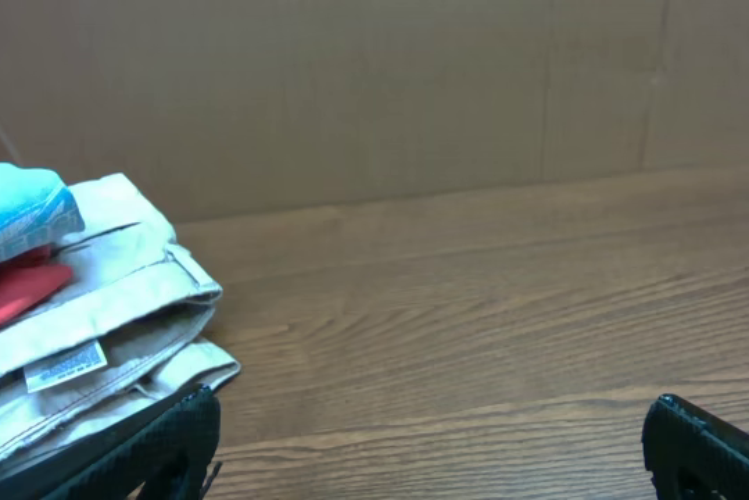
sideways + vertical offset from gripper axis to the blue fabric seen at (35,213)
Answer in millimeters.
Left: 229 millimeters and down: 21 millimeters.
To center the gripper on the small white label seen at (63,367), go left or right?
Left.
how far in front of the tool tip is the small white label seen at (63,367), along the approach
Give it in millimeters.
129 millimeters.
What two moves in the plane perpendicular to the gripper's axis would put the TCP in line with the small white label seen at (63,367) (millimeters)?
Left: 214 millimeters and down: 100 millimeters.
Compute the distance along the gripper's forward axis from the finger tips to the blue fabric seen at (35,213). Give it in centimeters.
16.8 centimeters.
